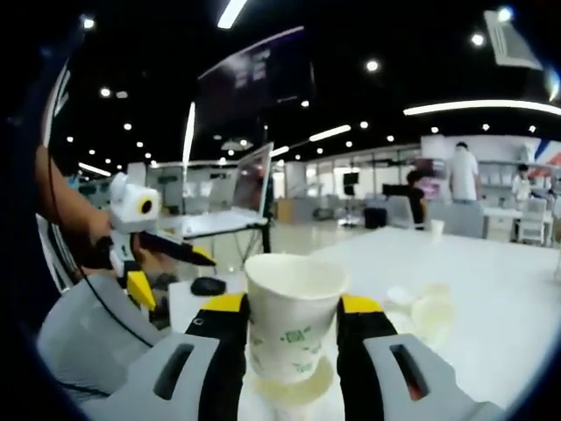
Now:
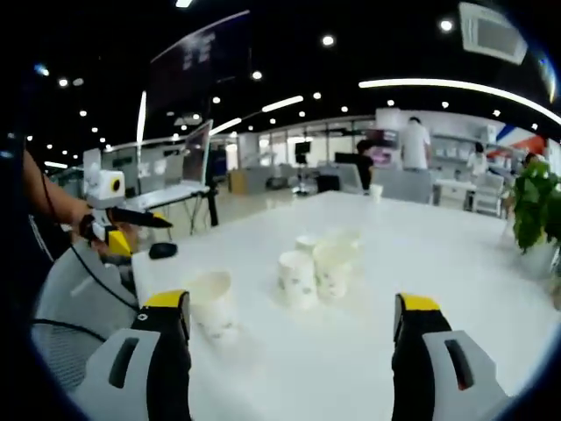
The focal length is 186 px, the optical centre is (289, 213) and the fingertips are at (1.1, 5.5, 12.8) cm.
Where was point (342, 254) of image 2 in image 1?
[439, 314]
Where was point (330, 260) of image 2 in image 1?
[428, 320]
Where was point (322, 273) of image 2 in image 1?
[421, 336]
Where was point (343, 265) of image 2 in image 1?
[442, 327]
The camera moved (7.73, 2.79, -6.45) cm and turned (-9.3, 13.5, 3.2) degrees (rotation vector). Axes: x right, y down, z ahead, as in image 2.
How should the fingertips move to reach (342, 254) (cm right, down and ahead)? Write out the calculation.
Match in image 1: (439, 314)
Lens distortion: too large to triangulate
Estimated depth ≈ 28.6 cm
Right of the camera ≈ 8.5 cm
Down from the camera ≈ 6.6 cm
From the fingertips = (right, down, depth) - fingertips = (8.5, 6.6, 28.6) - (1.1, 5.5, 12.8) = (7.4, 1.1, 15.8) cm
Would closing now pinch that exact spot? no
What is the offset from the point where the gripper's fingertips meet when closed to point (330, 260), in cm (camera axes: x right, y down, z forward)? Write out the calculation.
Match in image 1: (428, 320)
Lens distortion: too large to triangulate
Estimated depth ≈ 27.8 cm
Right of the camera ≈ 6.5 cm
Down from the camera ≈ 7.2 cm
From the fingertips = (right, down, depth) - fingertips = (6.5, 7.2, 27.8) - (1.1, 5.5, 12.8) = (5.4, 1.7, 15.0) cm
Would closing now pinch that exact spot? no
